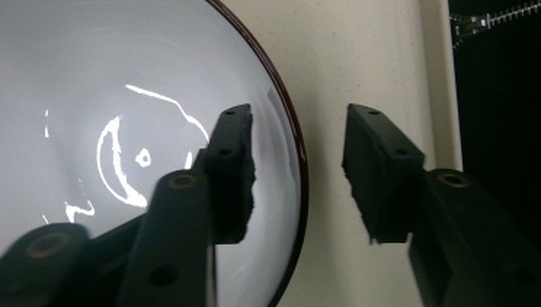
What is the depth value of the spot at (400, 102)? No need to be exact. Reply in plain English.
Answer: The depth at the spot at (400, 102) is 130 millimetres.
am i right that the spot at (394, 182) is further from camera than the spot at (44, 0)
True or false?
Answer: false
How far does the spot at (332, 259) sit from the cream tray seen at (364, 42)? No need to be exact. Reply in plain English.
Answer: The distance separating the cream tray seen at (364, 42) and the spot at (332, 259) is roughly 95 millimetres.
